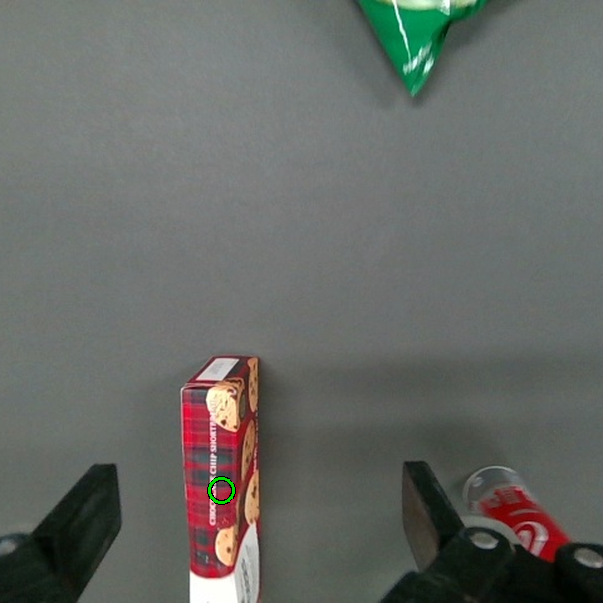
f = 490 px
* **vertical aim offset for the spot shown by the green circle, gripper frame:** 11 cm down
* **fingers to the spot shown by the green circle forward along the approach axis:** 17 cm
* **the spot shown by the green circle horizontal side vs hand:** left
